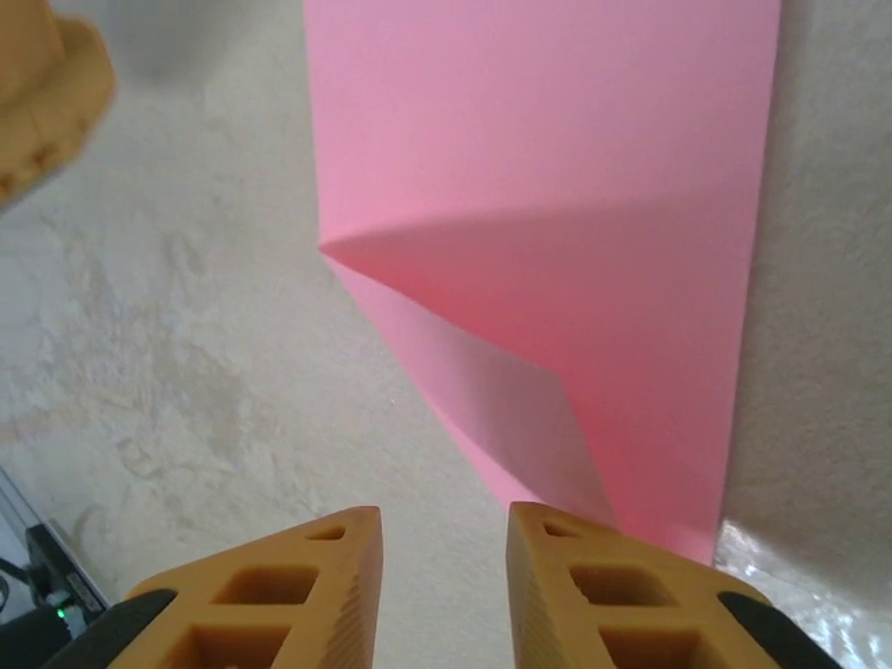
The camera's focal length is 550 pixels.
Left/right offset of the paper near x=558, y=209 with respect to the end effector?
right by 0.8 inches
How far ahead, along the approach direction, is the paper near x=558, y=209 from the gripper fingers?
1.5 inches
